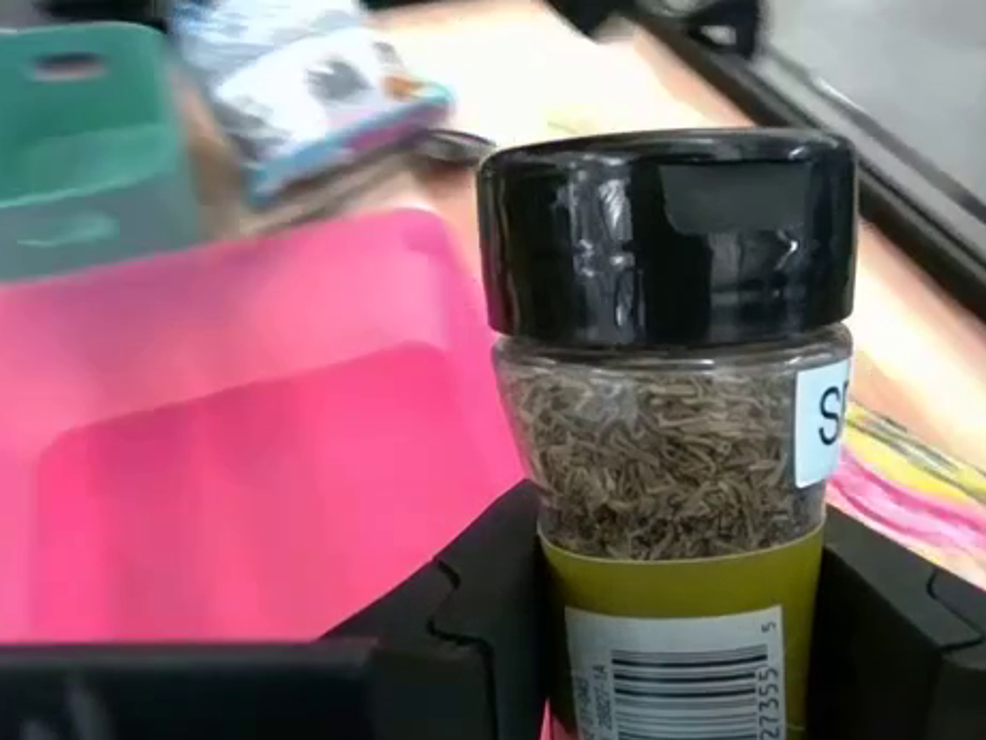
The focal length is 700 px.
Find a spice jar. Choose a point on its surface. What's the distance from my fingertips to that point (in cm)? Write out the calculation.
Where the fingertips would meet: pixel (666, 508), depth ≈ 10.9 cm
Spice jar: pixel (668, 236), depth ≈ 6.5 cm
Forward = object depth - fingertip depth = 6.5 - 10.9 = -4.4 cm
Right of the fingertips ≈ -0.4 cm
Down from the fingertips ≈ -3.3 cm
Distance = √(forward² + right² + down²) = √((-4.4)² + (-0.4)² + (-3.3)²) = 5.5 cm
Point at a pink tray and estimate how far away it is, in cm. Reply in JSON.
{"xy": [210, 435], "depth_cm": 28.6}
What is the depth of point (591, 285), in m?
0.07
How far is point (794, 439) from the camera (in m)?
0.07
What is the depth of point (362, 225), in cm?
27.3
